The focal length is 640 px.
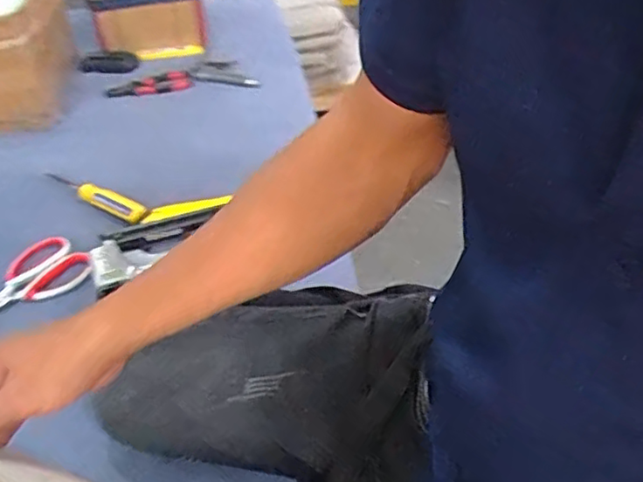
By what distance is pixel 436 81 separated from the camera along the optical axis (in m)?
0.346

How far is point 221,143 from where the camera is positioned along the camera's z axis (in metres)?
1.133

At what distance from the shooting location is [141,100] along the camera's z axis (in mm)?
1081

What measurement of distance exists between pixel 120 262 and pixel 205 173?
0.375m

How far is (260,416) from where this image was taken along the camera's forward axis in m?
0.528

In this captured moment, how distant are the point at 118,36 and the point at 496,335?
110.1cm

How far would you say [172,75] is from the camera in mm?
1132

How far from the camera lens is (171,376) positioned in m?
0.534

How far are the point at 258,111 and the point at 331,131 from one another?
0.789 meters

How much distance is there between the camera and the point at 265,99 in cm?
118.8

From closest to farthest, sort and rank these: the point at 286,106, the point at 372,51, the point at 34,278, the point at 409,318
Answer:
the point at 372,51 < the point at 409,318 < the point at 34,278 < the point at 286,106

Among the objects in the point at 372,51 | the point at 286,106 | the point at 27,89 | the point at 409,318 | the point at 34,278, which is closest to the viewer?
the point at 372,51

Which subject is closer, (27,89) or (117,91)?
(27,89)

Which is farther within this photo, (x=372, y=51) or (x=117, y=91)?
(x=117, y=91)

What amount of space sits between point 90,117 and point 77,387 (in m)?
0.764

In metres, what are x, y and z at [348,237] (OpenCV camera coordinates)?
(0.018, -0.003, 0.426)

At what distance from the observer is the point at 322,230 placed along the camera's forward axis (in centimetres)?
41.8

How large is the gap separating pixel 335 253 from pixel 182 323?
0.115 meters

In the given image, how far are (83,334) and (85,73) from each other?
0.858 meters

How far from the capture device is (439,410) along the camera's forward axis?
1.512 feet

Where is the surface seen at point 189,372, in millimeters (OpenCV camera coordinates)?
(-111, 110, 526)

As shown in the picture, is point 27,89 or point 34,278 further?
point 27,89

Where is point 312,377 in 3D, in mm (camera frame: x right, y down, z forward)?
(-8, 110, 515)
